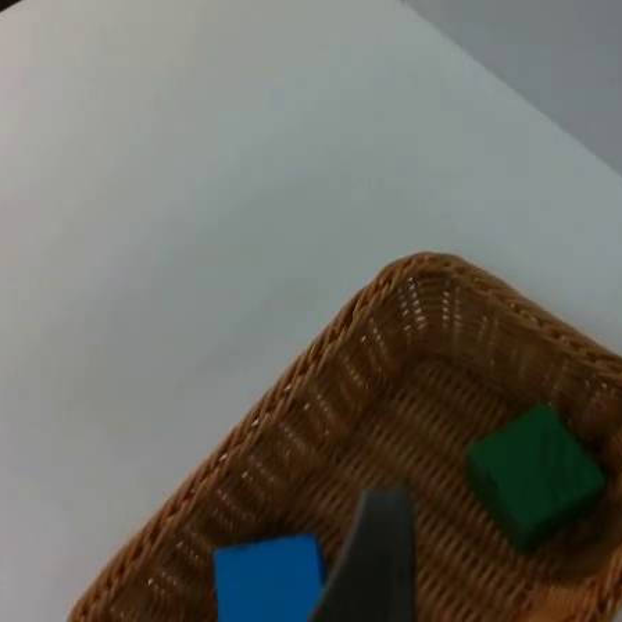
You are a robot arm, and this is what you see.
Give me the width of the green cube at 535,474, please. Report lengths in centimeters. 6.1 centimeters
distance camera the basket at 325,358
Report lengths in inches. 17.7 inches
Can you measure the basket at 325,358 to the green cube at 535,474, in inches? 4.8 inches
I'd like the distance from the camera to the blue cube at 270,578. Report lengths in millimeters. 399 millimeters
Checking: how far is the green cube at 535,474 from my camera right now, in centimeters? 41.2 centimeters
